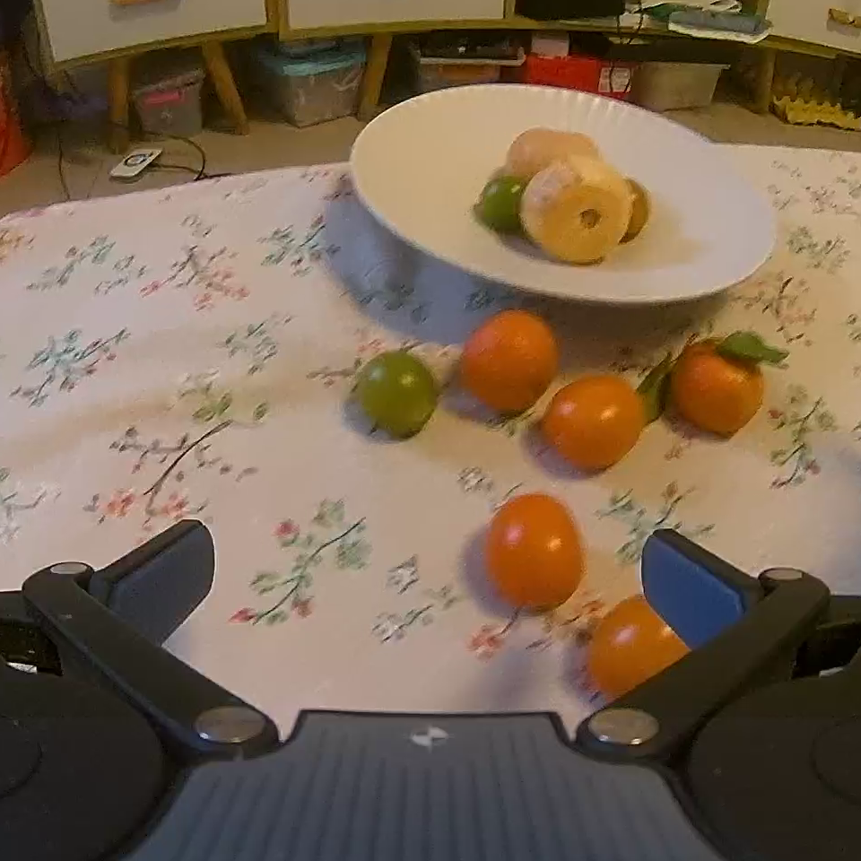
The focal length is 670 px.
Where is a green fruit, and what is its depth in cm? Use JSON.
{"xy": [395, 388], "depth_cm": 23.5}
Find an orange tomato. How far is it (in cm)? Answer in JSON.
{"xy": [530, 550], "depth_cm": 18.8}
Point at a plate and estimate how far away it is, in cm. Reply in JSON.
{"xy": [421, 166], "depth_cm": 33.5}
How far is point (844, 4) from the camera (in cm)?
105.3
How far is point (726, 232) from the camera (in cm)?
30.2
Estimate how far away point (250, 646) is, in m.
0.18
